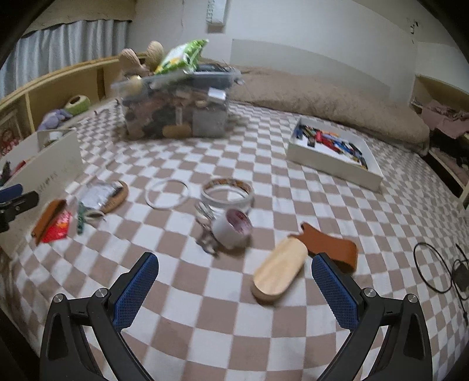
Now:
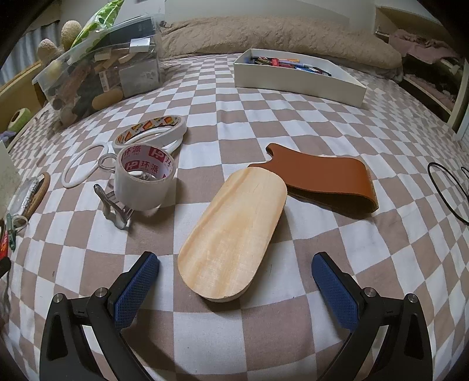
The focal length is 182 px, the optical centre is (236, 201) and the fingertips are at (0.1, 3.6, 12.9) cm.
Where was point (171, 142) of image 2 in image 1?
[245, 205]
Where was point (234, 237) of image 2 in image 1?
[280, 270]
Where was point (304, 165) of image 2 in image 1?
[320, 240]
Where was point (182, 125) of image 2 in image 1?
[252, 194]
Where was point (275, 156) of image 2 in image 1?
[305, 231]
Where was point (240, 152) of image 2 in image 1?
[285, 223]
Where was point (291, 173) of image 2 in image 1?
[312, 243]
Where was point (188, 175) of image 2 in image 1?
[254, 231]
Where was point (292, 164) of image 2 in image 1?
[314, 238]
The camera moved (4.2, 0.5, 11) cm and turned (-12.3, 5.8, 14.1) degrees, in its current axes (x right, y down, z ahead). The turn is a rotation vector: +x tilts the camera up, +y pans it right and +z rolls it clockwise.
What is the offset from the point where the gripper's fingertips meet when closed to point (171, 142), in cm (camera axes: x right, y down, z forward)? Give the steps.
In image 1: (245, 205)
Lens distortion: too large to triangulate
Depth by eye: about 16.3 cm
Right of the camera: about -6.3 cm
Down from the camera: about -5.8 cm
From the fingertips = (right, down, depth) - fingertips = (-6.3, -5.8, 16.3) - (0.1, 3.6, 12.9) = (-6.4, -9.4, 3.4) cm
Between the fingers? no
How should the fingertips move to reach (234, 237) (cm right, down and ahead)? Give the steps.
In image 1: (280, 270)
Lens distortion: too large to triangulate
Depth by eye: about 8.9 cm
Right of the camera = (x - centre x) * depth / focal length = (234 - 236) * 8.9 / 182 = -0.1 cm
Down from the camera = (y - centre y) * depth / focal length = (237 - 201) * 8.9 / 182 = 1.8 cm
From the fingertips = (right, down, depth) - fingertips = (-0.1, 1.8, 8.9) - (0.1, 3.6, 12.9) = (-0.2, -1.8, -4.0) cm
Between the fingers? no
